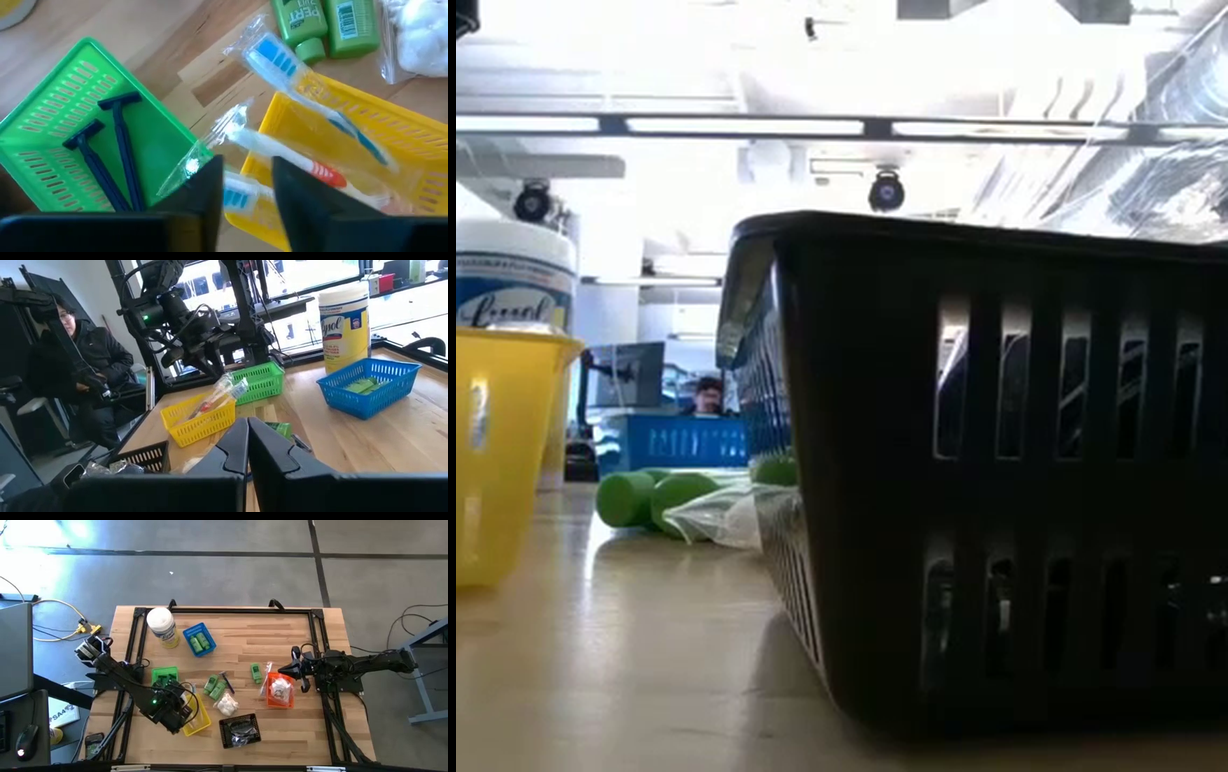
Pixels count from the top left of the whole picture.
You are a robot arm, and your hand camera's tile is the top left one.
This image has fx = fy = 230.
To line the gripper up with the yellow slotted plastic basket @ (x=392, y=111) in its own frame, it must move 1.3 cm up.
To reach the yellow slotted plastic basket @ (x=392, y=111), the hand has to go right.
